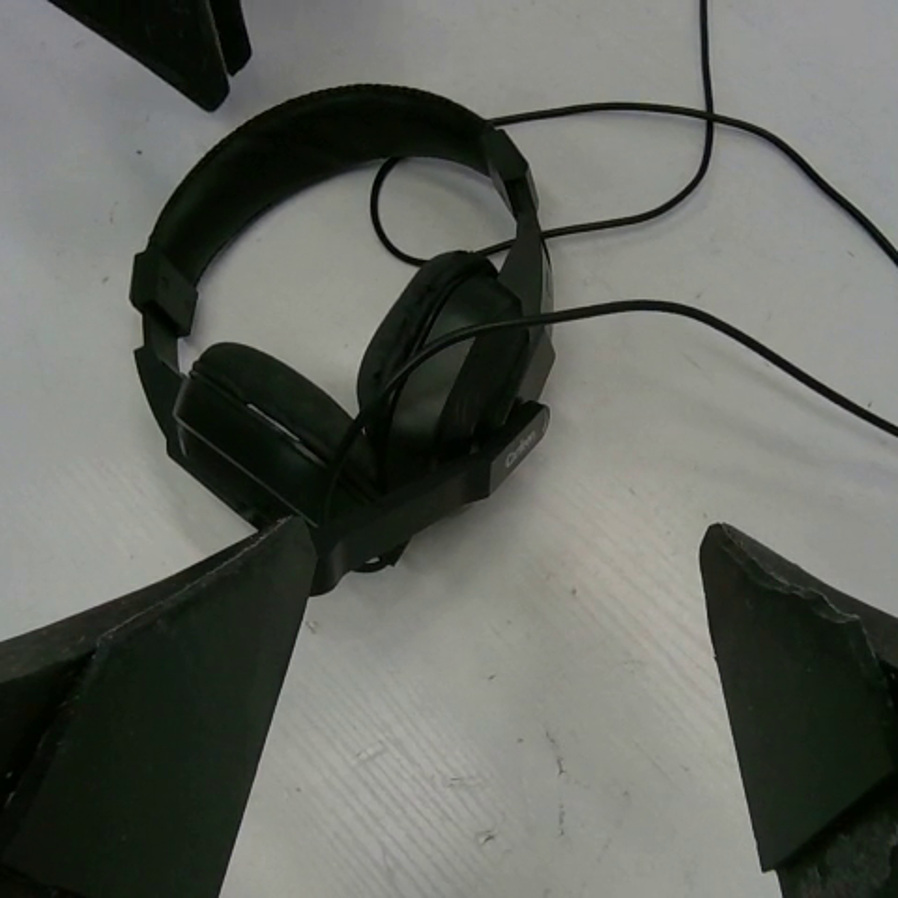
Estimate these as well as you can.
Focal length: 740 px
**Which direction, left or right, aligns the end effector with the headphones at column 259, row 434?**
Left.

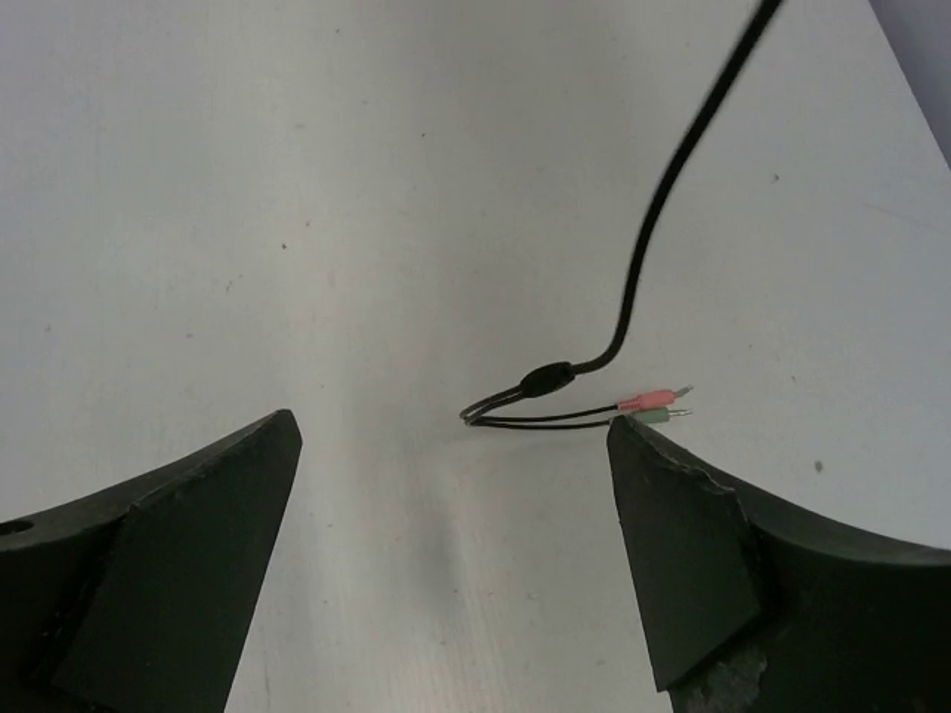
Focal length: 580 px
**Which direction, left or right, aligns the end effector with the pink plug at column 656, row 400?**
Right.

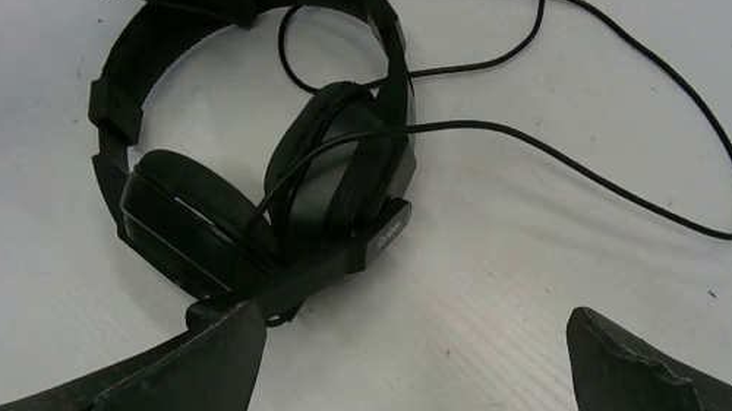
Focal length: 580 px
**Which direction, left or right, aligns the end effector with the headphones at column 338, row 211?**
Left.

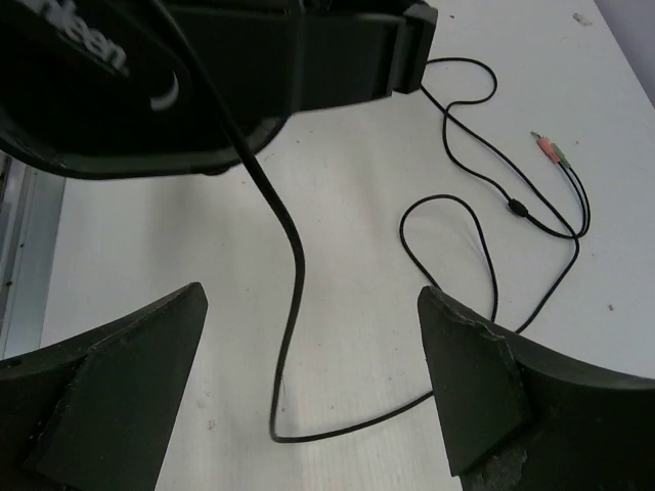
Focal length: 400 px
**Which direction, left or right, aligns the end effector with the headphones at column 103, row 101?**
Left.

